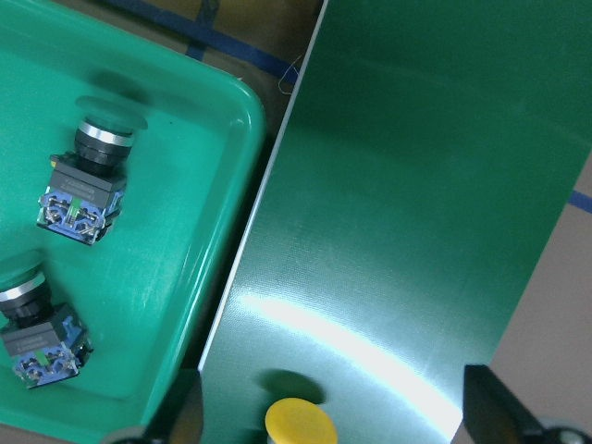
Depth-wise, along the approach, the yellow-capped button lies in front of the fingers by 2 inches.
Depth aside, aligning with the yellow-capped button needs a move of 1 inch to the left and 2 inches down.
